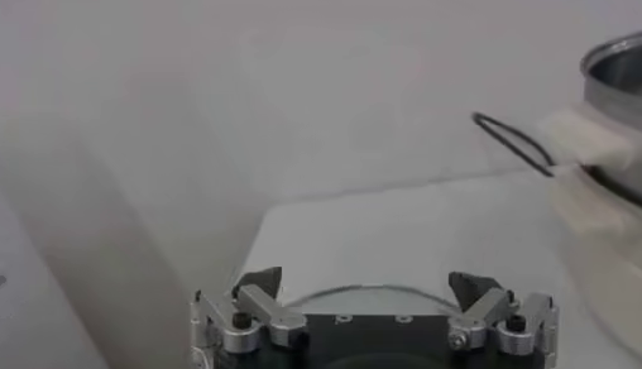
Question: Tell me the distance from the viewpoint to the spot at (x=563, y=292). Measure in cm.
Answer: The camera is 41.0 cm from the spot at (x=563, y=292).

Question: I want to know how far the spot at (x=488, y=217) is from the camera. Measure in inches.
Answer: I'd estimate 21.3 in.

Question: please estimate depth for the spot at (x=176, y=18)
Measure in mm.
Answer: 556 mm, roughly.

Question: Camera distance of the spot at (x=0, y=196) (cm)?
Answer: Looks like 52.2 cm.

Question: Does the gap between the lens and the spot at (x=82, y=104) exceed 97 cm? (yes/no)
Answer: No.

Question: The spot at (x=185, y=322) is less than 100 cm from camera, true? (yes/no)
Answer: Yes.

